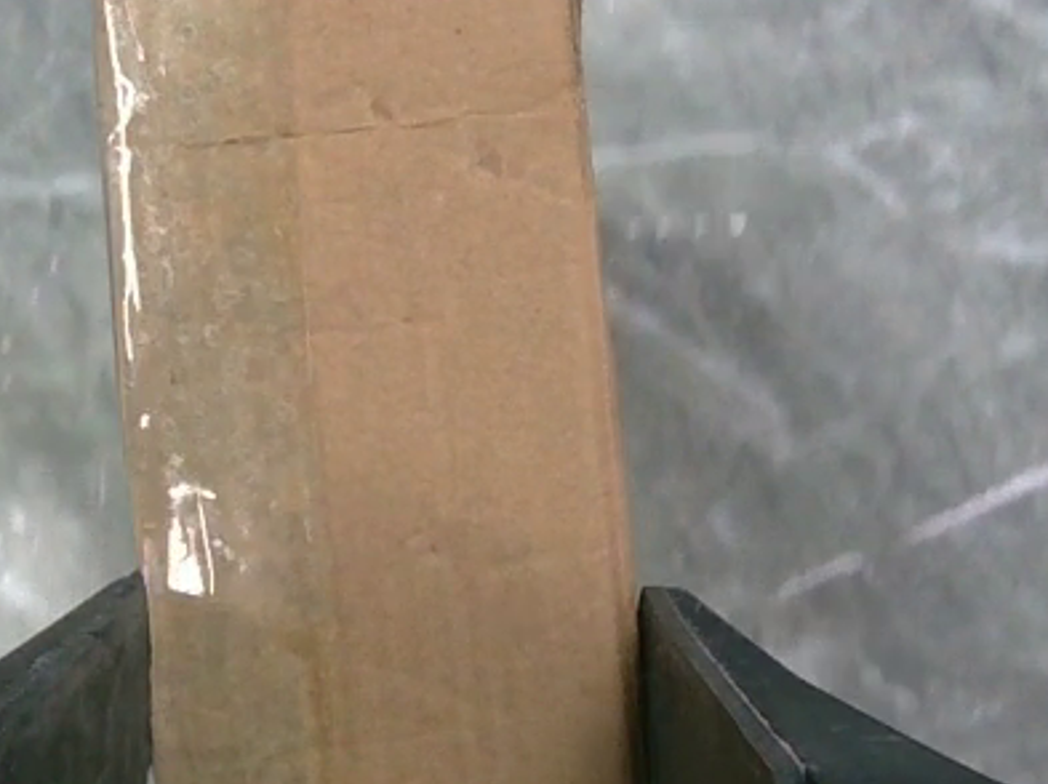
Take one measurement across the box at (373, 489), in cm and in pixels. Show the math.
Physical span ≈ 5.9 cm
Opposite edges: (136, 511), (622, 467)
Span in the image = √((622 − 136)² + (511 − 467)²) = 488 px
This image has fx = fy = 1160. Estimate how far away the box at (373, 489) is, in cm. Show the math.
Distance from the camera = focal length × physical span / span in the image = 1160 × 5.9 / 488 = 14.0 cm
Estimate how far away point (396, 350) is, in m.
0.14
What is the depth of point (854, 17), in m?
0.33
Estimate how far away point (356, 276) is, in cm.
14.1
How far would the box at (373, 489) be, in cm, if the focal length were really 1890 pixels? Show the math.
Distance from the camera = focal length × physical span / span in the image = 1890 × 5.9 / 488 = 22.9 cm
